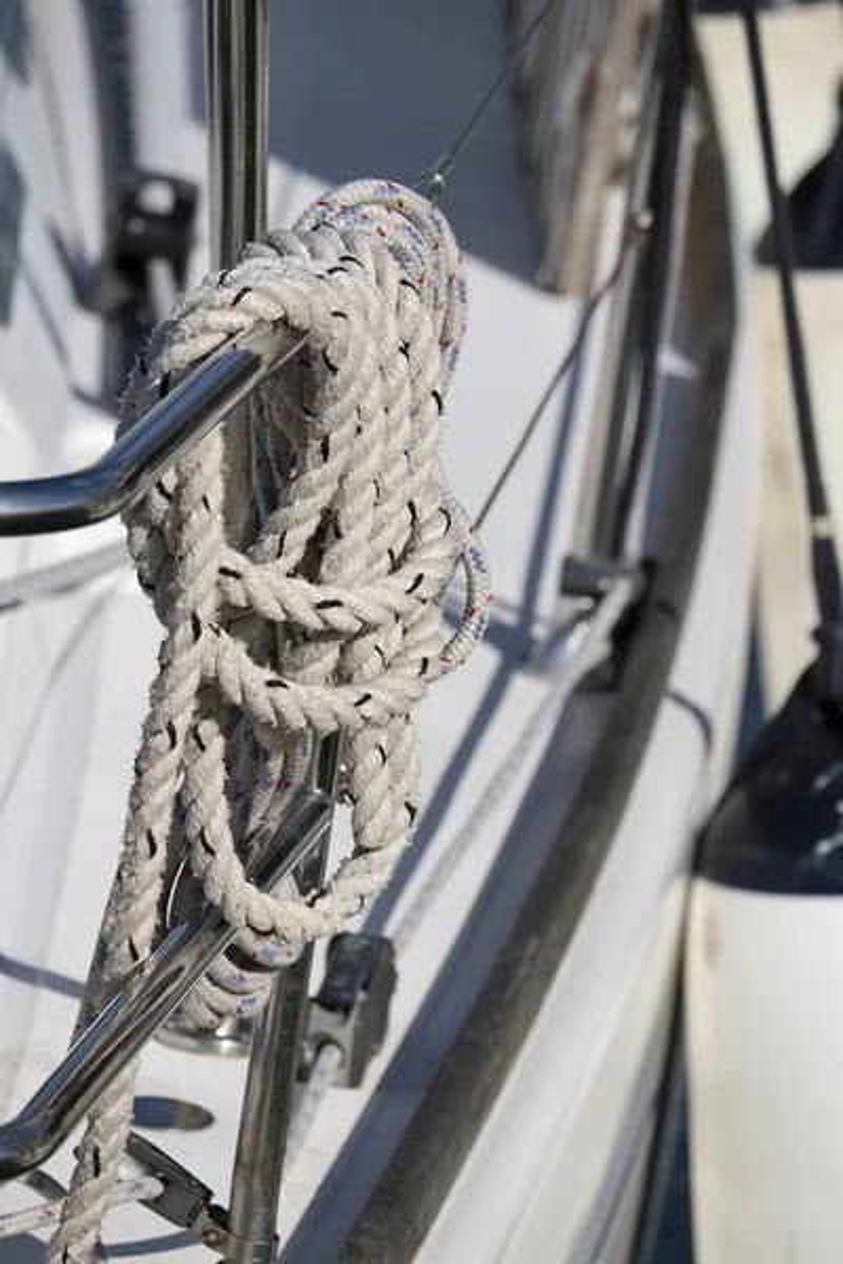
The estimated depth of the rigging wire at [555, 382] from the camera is 7.8 ft.
